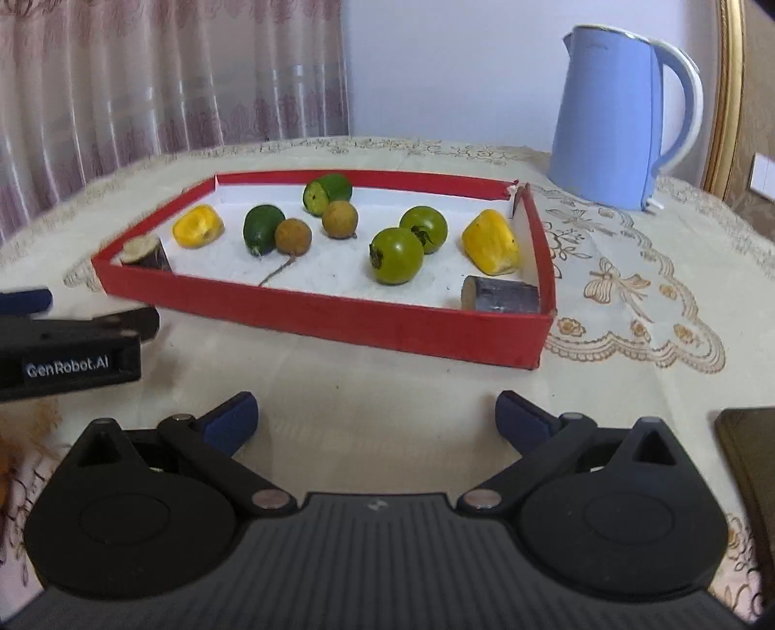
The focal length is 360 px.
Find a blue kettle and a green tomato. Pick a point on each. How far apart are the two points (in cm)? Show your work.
Blue kettle: pixel (606, 158), depth ≈ 34.2 cm
Green tomato: pixel (396, 254), depth ≈ 21.3 cm
Gap in the image plane ≈ 30.2 cm
Depth gap = 34.2 - 21.3 = 12.9 cm
Straight-line distance = sqrt(gap in the image plane^2 + depth gap^2) = sqrt(30.2^2 + 12.9^2) = 32.8 cm
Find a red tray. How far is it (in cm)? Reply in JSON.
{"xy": [483, 338], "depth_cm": 16.1}
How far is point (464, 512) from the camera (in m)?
0.055
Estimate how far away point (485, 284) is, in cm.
16.7
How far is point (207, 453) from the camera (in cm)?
7.0
